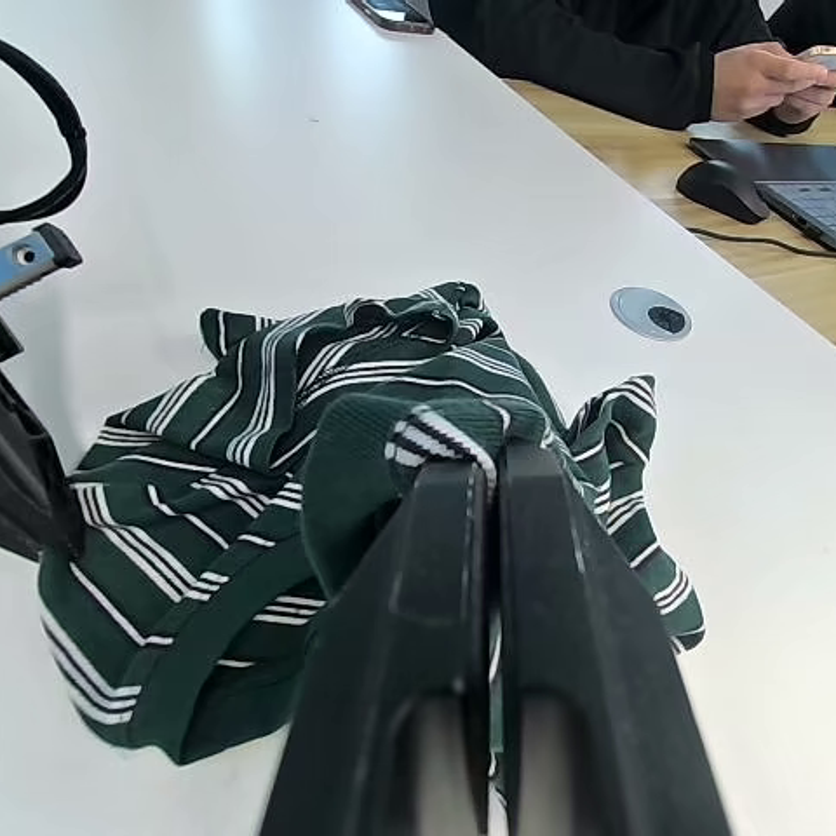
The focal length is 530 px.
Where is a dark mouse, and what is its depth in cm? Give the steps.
Location: (713, 183)
Endpoints: (685, 171), (767, 206)
Size in pixels = √((767 − 685)² + (206 − 171)²) = 89 px
True size ≈ 9.6 cm
Distance = focal length × true size ÷ size in pixels = 530 × 9.6 ÷ 89 = 57.2 cm
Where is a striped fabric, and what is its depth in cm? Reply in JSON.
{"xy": [237, 495], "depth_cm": 20.8}
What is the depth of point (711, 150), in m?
0.676
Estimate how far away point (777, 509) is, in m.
0.286
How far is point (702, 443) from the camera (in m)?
0.308
